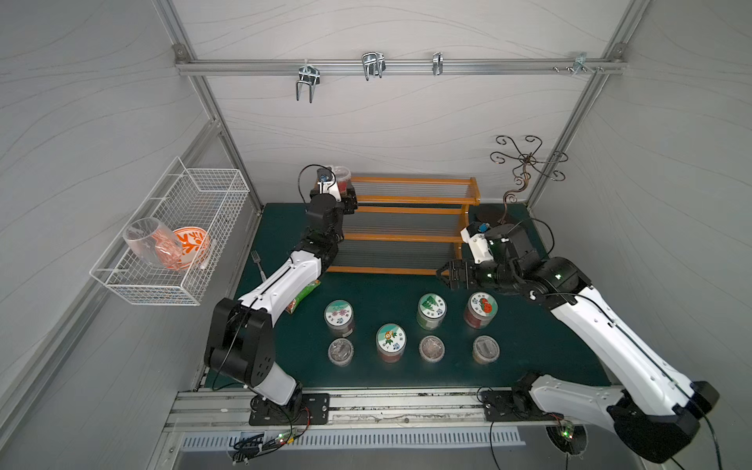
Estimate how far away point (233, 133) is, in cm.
101.6
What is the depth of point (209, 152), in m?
0.87
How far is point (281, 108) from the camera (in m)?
0.94
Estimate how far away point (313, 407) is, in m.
0.75
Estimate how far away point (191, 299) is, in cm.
58.8
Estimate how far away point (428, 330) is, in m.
0.89
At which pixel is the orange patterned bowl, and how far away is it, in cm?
(196, 242), 69.1 cm
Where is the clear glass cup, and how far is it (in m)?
(147, 237), 0.492 m
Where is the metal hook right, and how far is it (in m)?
(581, 64), 0.789 m
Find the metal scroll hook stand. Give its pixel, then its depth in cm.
(528, 162), 93.0 cm
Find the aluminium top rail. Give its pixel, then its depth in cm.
(184, 66), 79.0 cm
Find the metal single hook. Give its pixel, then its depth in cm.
(437, 65), 80.8 cm
